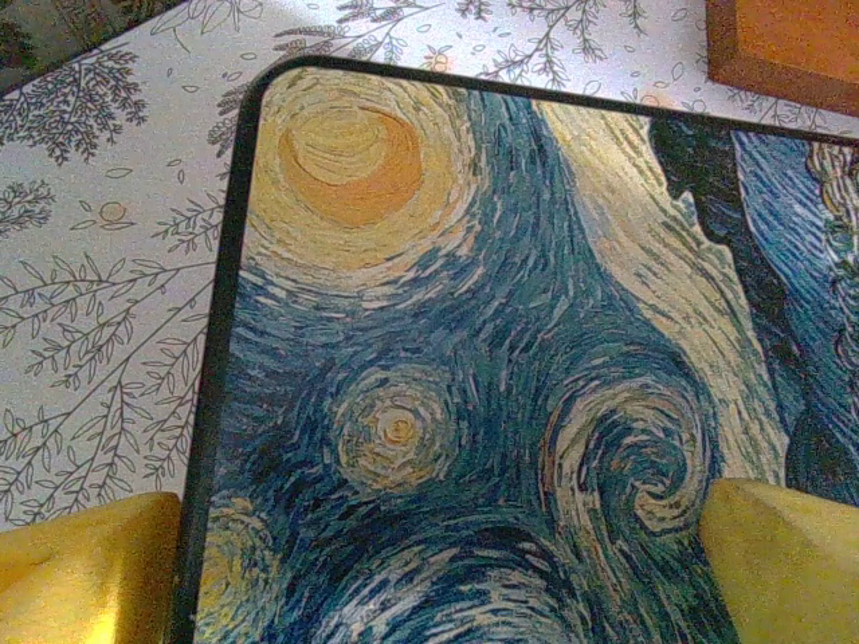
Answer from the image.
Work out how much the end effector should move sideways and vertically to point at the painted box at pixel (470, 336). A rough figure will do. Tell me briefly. Correction is 0 cm right and 3 cm up.
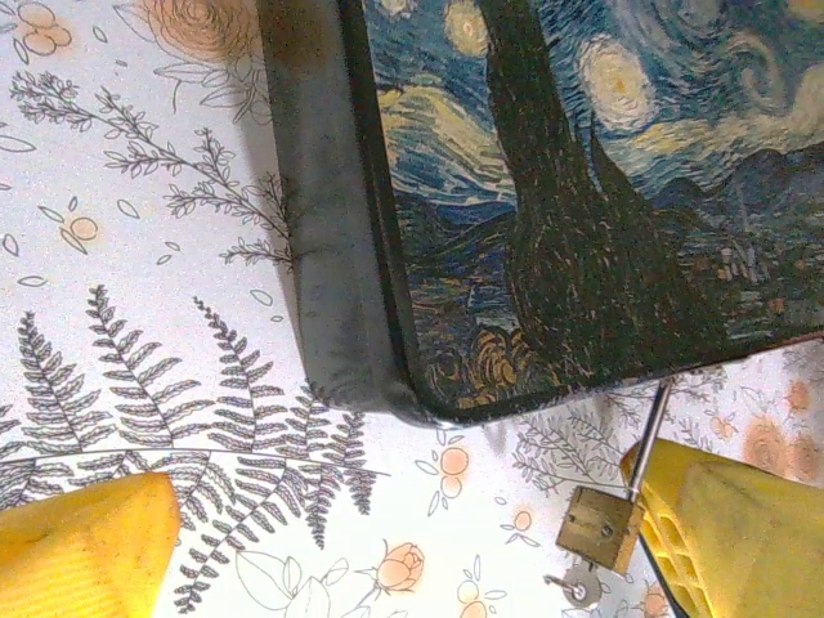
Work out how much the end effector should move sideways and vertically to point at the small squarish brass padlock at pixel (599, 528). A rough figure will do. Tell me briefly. Correction is 7 cm right and 9 cm down.
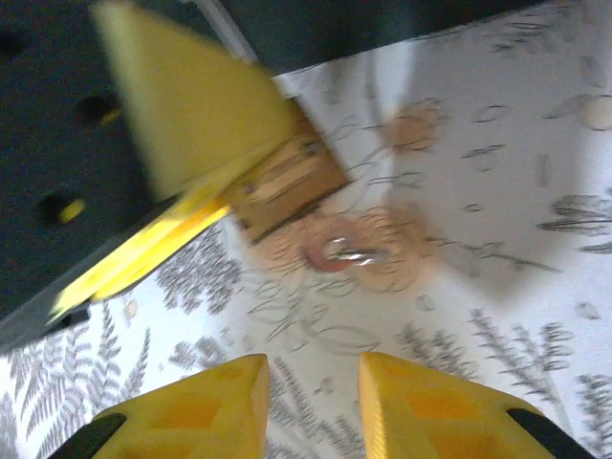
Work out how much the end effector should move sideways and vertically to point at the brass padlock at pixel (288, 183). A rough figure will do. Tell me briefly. Correction is 1 cm left and 4 cm up.
